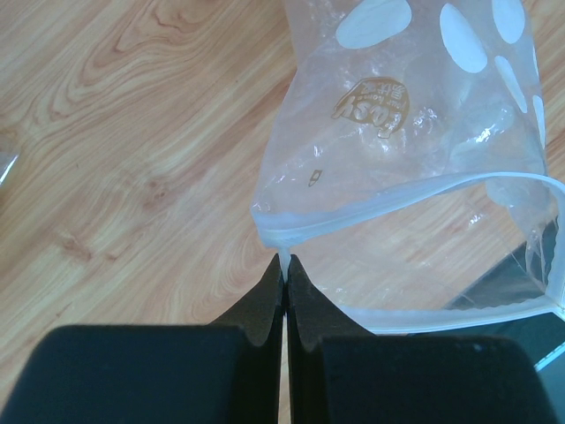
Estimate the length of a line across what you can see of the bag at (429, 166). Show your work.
Real span ≈ 26.4 cm
Edges: (262, 166), (546, 166)
Apparent span = 546 - 262 = 284 px
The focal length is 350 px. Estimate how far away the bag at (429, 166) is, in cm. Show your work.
Depth = focal length · real span / apparent span = 350 · 26.4 / 284 = 32.5 cm
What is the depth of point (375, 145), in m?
0.290
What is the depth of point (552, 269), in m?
0.336
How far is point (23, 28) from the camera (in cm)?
25.9
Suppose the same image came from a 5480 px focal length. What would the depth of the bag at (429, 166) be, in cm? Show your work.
Depth = focal length · real span / apparent span = 5480 · 26.4 / 284 = 509.4 cm
